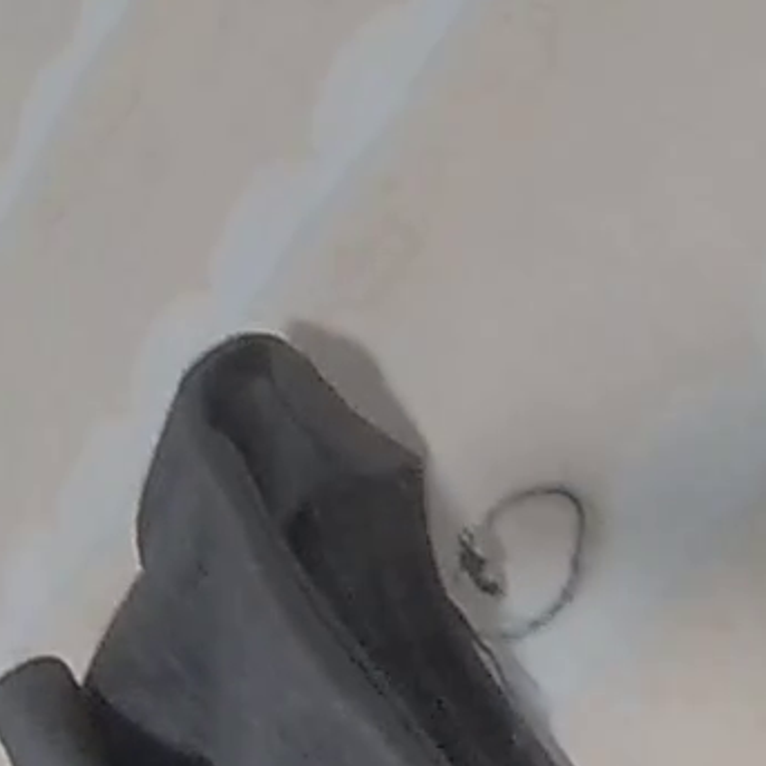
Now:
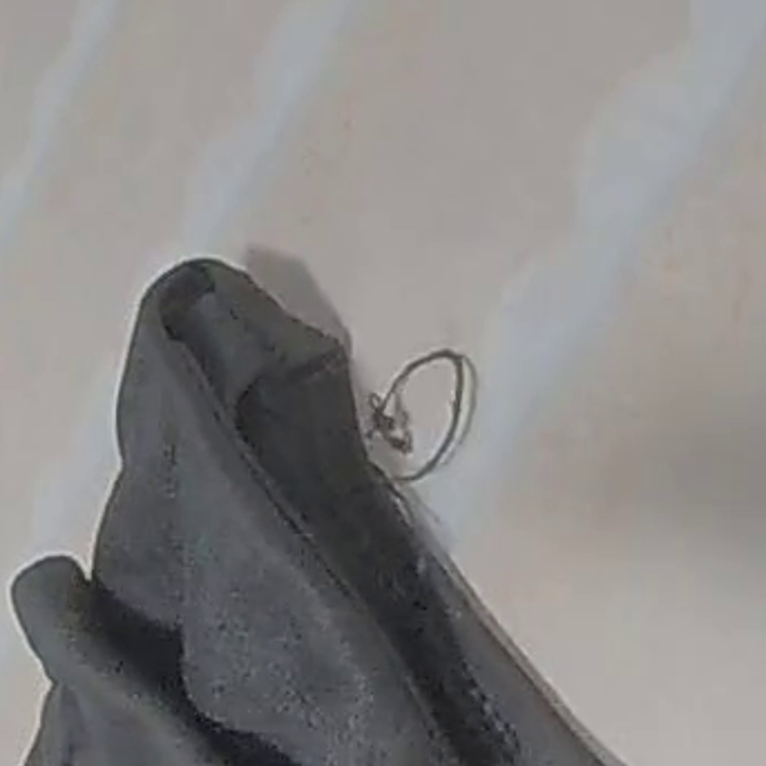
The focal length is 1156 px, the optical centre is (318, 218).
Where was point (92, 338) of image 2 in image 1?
[89, 390]
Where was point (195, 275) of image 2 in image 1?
[246, 354]
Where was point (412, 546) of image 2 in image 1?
[505, 714]
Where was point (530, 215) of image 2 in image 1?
[691, 338]
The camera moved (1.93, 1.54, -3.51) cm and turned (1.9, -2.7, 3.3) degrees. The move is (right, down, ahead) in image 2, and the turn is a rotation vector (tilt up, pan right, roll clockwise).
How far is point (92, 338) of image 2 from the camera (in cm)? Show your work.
Match in image 1: (89, 390)
Lens distortion: small
With the camera's turn undone = (89, 390) rotated by (-1.9, 2.7, -3.3) degrees = (155, 439)
Parallax in y = 439 - 338 = 101 px
Pixels from centre = 439 - 218 = 221 px
Depth = (focal length · move down - pixels from centre · move ahead) / parallax = (1156 · 1.54 - 221 · (-3.51)) / 101 = (1780.24 - (-775.71)) / 101 = 2555.95 / 101 = 25.3 cm
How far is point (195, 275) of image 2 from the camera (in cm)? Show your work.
Match in image 1: (246, 354)
Lens distortion: small
With the camera's turn undone = (246, 354) rotated by (-1.9, 2.7, -3.3) degrees = (309, 395)
Parallax in y = 395 - 275 = 120 px
Pixels from centre = 395 - 218 = 177 px
Depth = (focal length · move down - pixels from centre · move ahead) / parallax = (1156 · 1.54 - 177 · (-3.51)) / 120 = (1780.24 - (-621.27)) / 120 = 2401.51 / 120 = 20.0 cm
